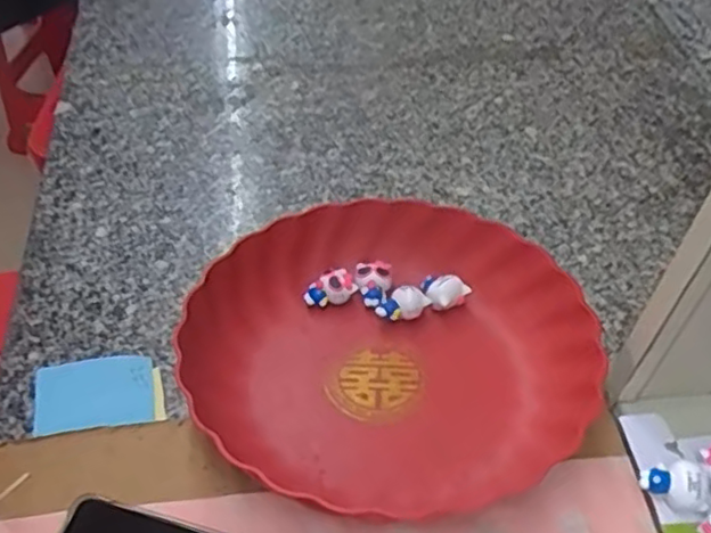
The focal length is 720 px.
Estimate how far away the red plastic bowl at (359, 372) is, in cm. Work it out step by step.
Edge pixels: (176, 358), (606, 358)
True size ~ 26.9 cm
Apparent size = 606 - 176 = 430 px
Distance = focal length * true size / apparent size = 720 * 26.9 / 430 = 45.0 cm
